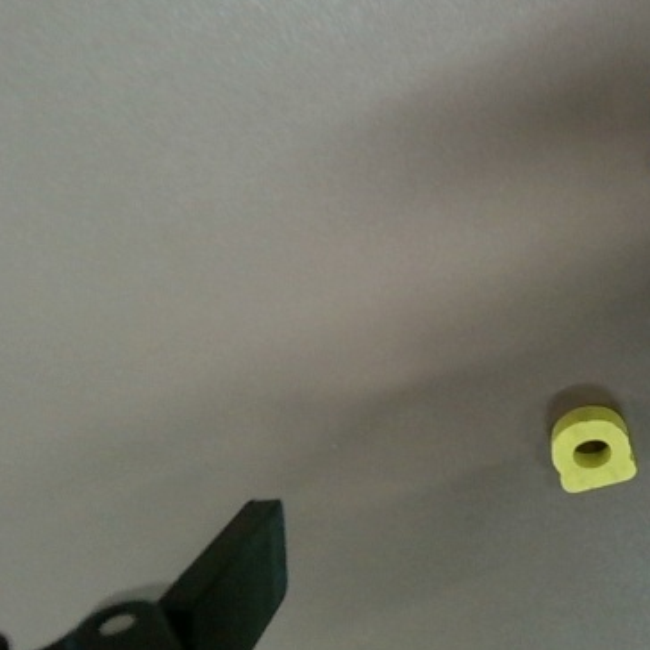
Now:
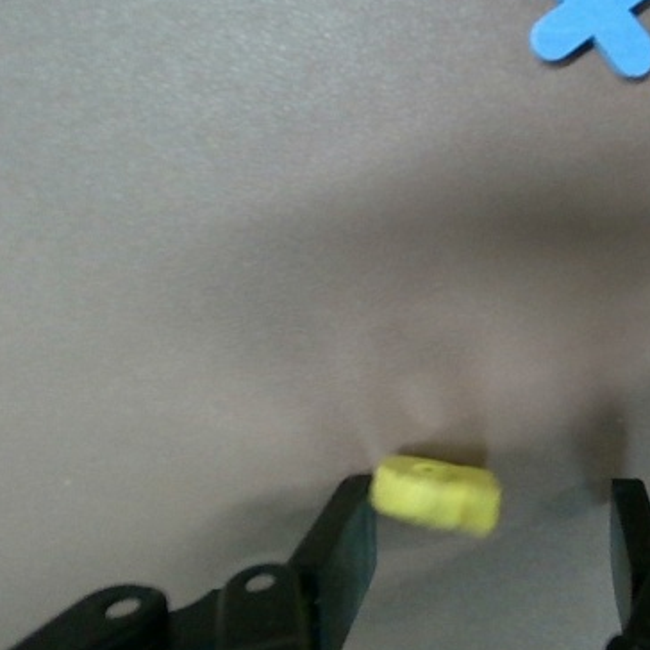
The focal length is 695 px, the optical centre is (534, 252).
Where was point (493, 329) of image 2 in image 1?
[627, 346]
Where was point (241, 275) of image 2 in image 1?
[451, 312]
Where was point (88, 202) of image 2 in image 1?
[347, 266]
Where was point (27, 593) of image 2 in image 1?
[310, 513]
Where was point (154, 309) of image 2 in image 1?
[392, 335]
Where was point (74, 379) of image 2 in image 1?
[338, 380]
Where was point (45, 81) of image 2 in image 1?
[319, 186]
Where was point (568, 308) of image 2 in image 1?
out of view
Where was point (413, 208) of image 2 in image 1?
[572, 265]
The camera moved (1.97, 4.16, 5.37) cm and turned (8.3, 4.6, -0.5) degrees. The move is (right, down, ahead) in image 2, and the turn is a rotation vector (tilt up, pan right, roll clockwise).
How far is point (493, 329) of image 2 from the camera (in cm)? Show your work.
Same point in image 1: (627, 346)
Lens distortion: small
With the camera's turn undone = (627, 346) rotated by (-8.3, -4.6, 0.5) degrees = (571, 451)
Disparity in y = 451 - 329 = 122 px
Pixels from centre = 451 - 252 = 199 px
Depth = (focal length * move down - pixels from centre * move ahead) / disparity = (695 * 4.16 - 199 * 5.37) / 122 = (2891.2 - 1068.63) / 122 = 1822.57 / 122 = 14.9 cm
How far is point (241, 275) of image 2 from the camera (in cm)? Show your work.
Same point in image 1: (451, 312)
Lens distortion: small
With the camera's turn undone = (451, 312) rotated by (-8.3, -4.6, 0.5) degrees = (390, 416)
Disparity in x = 390 - 241 = 149 px
Pixels from centre = 390 - 534 = -144 px
Depth = (focal length * move right - pixels from centre * move ahead) / disparity = (695 * 1.97 - (-144) * 5.37) / 149 = (1369.15 - (-773.28)) / 149 = 2142.43 / 149 = 14.4 cm
